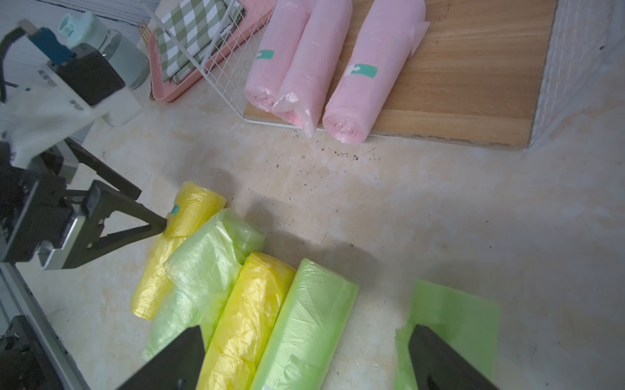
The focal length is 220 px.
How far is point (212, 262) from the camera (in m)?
0.183
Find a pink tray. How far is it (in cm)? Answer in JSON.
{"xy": [166, 91], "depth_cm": 39.5}
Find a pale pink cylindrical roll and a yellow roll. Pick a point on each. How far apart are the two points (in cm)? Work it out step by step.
Pale pink cylindrical roll: at (394, 27), depth: about 18.6 cm
Yellow roll: at (246, 324), depth: about 17.1 cm
Gap in the image plane: about 25.8 cm
Depth gap = 18.6 - 17.1 = 1.5 cm
Total distance = sqrt(gap in the image plane^2 + depth gap^2) = sqrt(25.8^2 + 1.5^2) = 25.8 cm
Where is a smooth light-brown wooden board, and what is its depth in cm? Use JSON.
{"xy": [463, 95], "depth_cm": 19.0}
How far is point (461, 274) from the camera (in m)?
0.166
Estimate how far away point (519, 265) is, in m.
0.155
